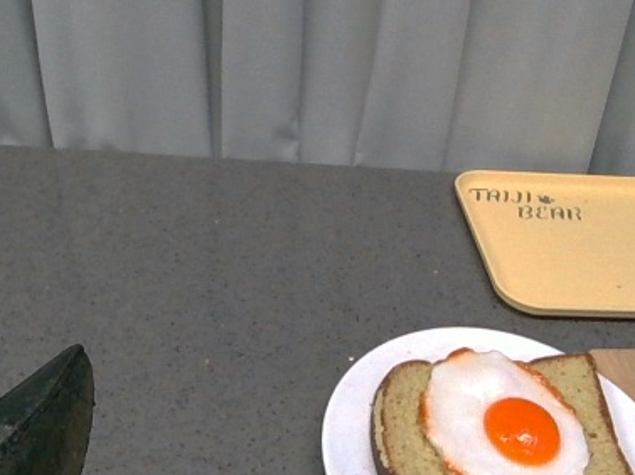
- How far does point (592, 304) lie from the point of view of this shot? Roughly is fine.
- 55 cm.
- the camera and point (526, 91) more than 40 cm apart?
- Yes.
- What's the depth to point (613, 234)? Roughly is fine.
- 65 cm.
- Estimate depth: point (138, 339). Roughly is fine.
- 48 cm.
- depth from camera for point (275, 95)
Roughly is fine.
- 69 cm.
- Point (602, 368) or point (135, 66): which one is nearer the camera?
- Point (602, 368).
